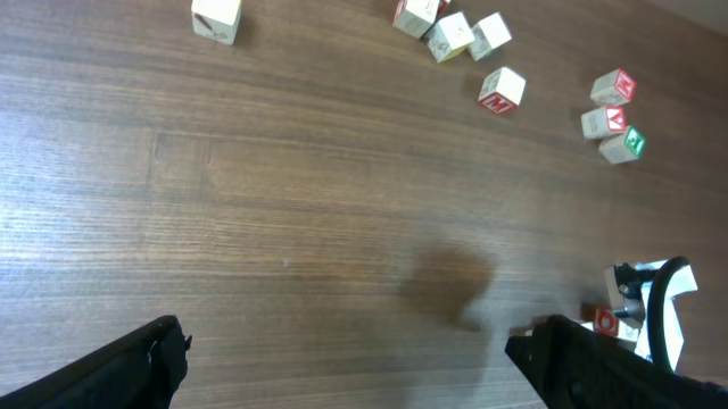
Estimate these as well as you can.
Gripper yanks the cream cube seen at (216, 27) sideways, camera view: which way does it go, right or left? right
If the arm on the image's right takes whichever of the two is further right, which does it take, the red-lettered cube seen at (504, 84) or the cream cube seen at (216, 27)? the red-lettered cube
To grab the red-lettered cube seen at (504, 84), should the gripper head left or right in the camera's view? right
